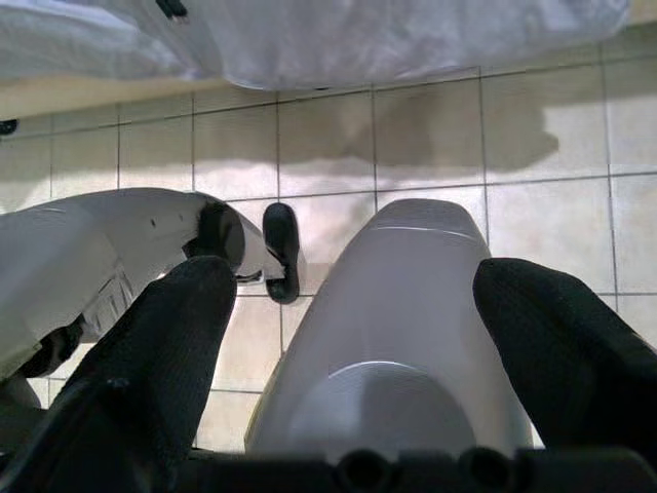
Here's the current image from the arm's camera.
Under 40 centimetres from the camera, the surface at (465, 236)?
yes

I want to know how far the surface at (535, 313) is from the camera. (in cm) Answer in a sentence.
I'd estimate 7.8 centimetres.

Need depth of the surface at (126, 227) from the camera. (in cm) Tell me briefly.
29.4 centimetres or so.

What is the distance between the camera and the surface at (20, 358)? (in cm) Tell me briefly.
21.3 centimetres, roughly.

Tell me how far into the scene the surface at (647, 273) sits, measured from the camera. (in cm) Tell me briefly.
Depth: 63.1 centimetres.

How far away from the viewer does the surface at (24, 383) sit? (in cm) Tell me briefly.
Depth: 22.7 centimetres.

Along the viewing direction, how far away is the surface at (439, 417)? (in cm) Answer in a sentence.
It's about 11.8 centimetres away.

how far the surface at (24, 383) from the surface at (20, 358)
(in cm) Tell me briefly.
About 2.3 centimetres apart.

